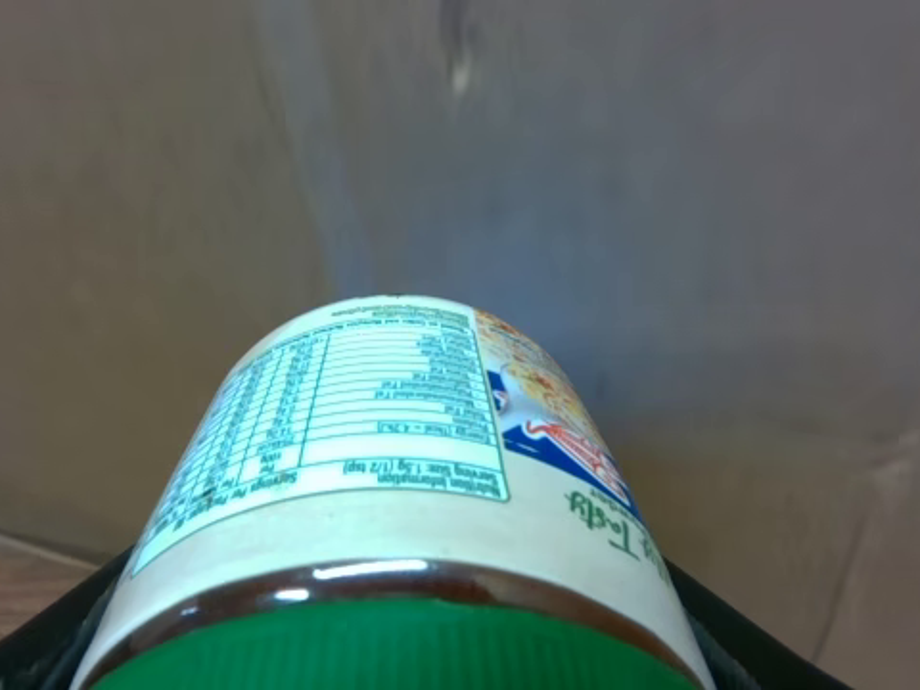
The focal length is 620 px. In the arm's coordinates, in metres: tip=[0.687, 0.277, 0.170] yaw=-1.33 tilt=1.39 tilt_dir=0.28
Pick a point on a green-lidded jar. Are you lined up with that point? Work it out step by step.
Green-lidded jar: pixel (397, 543)
Where the gripper would land if it went straight down: (401, 570)
Error right in the picture ≈ 0.005 m
Error up in the picture ≈ -0.020 m, after correcting for the viewing angle (in raw pixels, the point is above the landing spot)
Picture right, in the arm's axes = (cos(yaw), sin(yaw)) = (cos(-1.33), sin(-1.33)) = (0.238, -0.971)
Picture up, in the arm's axes = (-sin(yaw), cos(yaw)) = (0.971, 0.238)
Move = error right × picture right + error up × picture up = 0.005 × (0.238, -0.971) + (-0.020) × (0.971, 0.238) = (-0.018, -0.010) m
Target = tip + move = (0.687, 0.277) + (-0.018, -0.010) = (0.669, 0.267) m
Distance to move = √((-0.018)² + (-0.010)²) = 0.021 m
Lined up (within 0.02 m)? 0.021 ≥ 0.02, so no
